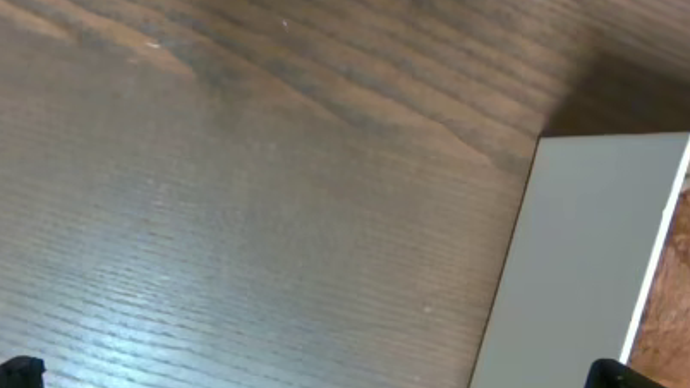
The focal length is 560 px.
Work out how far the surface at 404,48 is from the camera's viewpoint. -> Along the camera's viewing axis, the surface at 404,48 is 290 mm out.
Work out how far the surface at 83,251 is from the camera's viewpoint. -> Along the camera's viewing axis, the surface at 83,251 is 263 mm out.
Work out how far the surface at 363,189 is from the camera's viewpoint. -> Along the camera's viewing axis, the surface at 363,189 is 291 mm out.
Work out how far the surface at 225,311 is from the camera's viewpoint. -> Along the camera's viewing axis, the surface at 225,311 is 281 mm out.
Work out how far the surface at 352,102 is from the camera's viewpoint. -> Along the camera's viewing axis, the surface at 352,102 is 287 mm out.
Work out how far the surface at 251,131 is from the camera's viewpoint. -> Along the camera's viewing axis, the surface at 251,131 is 277 mm out.
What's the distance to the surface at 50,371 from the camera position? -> Looking through the camera, the surface at 50,371 is about 264 mm away.
